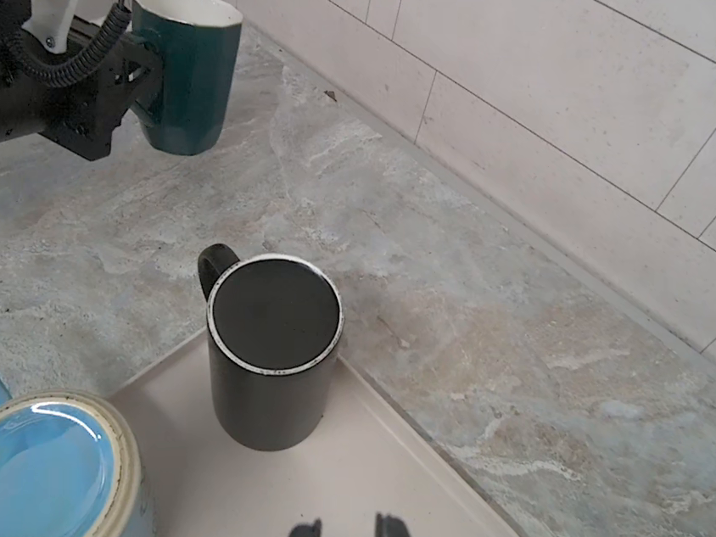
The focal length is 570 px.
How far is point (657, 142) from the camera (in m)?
0.461
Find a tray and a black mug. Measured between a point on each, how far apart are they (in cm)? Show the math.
Tray: at (232, 495), depth ≈ 35.9 cm
Black mug: at (271, 298), depth ≈ 34.1 cm
Offset in the image plane ≈ 12.0 cm
Depth offset = 35.9 - 34.1 = 1.8 cm
Straight-line distance = √(offset in the image plane² + depth offset²) = √(12.0² + 1.8²) = 12.1 cm
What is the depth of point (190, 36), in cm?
42.0
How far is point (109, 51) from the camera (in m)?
0.318
